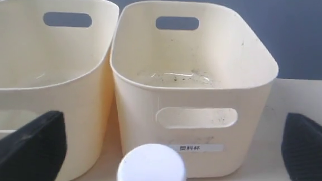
The separation between the fingertips and the white cap at [151, 173] measures 4.9 cm.
